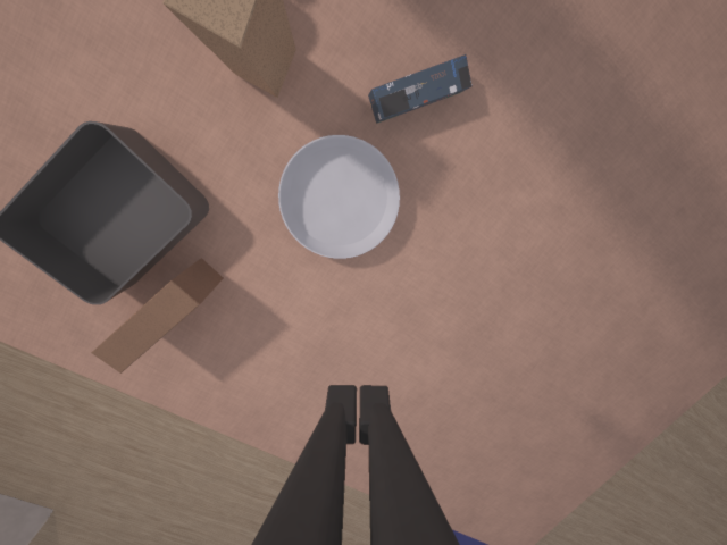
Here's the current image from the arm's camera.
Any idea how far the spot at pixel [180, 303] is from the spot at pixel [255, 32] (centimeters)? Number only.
22
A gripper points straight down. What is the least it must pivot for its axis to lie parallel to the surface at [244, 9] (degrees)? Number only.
89
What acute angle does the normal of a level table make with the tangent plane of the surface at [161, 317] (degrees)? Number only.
90
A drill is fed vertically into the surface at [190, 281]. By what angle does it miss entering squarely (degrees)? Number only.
90
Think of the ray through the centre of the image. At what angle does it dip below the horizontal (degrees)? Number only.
70
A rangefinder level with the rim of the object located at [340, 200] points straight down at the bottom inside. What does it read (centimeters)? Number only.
2
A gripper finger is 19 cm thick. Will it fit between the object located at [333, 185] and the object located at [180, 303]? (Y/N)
N
